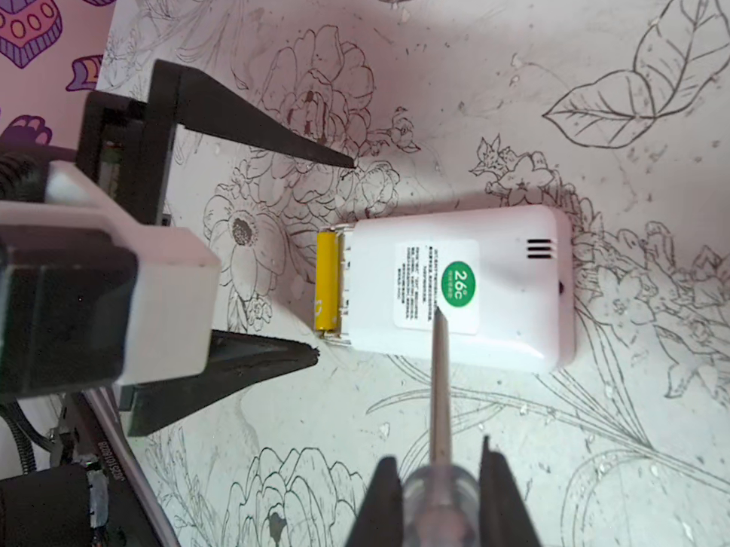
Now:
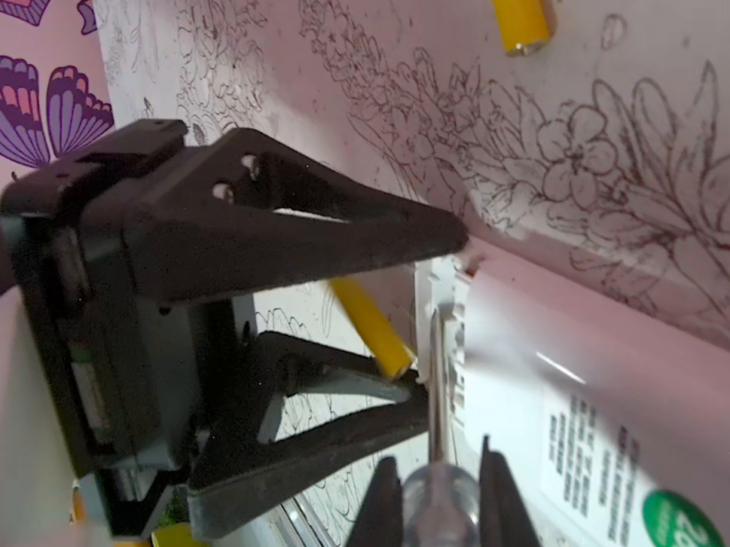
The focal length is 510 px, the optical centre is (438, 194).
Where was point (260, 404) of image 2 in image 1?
moved
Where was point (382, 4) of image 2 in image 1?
[611, 174]
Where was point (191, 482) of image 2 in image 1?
moved
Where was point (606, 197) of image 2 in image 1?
out of view
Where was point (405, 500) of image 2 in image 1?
on the gripper
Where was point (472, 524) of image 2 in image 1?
on the gripper
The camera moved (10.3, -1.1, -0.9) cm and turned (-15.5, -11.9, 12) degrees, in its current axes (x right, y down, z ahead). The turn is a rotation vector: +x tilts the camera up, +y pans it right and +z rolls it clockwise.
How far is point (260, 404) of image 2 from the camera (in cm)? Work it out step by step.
In image 1: it moved, so can't triangulate
Depth ≈ 16.3 cm
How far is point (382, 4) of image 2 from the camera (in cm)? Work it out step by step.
In image 1: (611, 174)
Lens distortion: small, but non-square pixels can throw off triangulation
Depth ≈ 15.8 cm
